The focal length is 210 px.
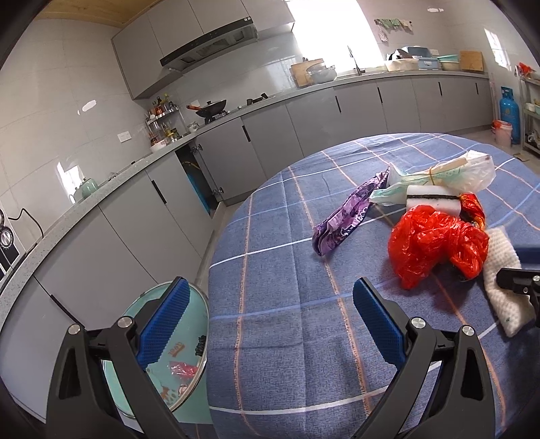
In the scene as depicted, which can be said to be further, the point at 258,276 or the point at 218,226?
the point at 218,226

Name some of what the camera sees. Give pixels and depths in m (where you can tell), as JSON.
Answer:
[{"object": "red plastic bag", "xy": [428, 247], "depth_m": 0.121}, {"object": "clear bag", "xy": [448, 176]}, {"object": "white sponge", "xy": [431, 203], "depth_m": 0.145}, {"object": "teal bin", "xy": [199, 311], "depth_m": 0.321}, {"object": "blue gas cylinder", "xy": [509, 111]}, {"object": "purple wrapper", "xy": [344, 220], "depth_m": 0.212}]

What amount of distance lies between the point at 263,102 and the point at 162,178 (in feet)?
3.265

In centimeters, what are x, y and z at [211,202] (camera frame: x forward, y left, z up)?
(187.6, 54.5, 17.8)

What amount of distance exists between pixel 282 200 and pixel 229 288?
0.183 metres

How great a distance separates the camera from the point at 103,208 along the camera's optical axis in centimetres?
61.5

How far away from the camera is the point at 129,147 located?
1.481 m

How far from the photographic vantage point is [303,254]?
0.744 feet

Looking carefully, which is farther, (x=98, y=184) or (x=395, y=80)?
(x=395, y=80)

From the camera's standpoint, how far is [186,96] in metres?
1.868

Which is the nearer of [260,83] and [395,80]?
[395,80]

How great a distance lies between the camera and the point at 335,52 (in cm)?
161.8

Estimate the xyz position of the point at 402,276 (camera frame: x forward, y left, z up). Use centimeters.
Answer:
(14.1, -10.7, -4.4)

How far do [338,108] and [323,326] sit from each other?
178.9cm

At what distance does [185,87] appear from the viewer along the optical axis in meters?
1.815

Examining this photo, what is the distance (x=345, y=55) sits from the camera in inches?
64.32

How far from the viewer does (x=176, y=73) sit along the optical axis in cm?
157.6

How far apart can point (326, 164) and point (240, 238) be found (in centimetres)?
24.5
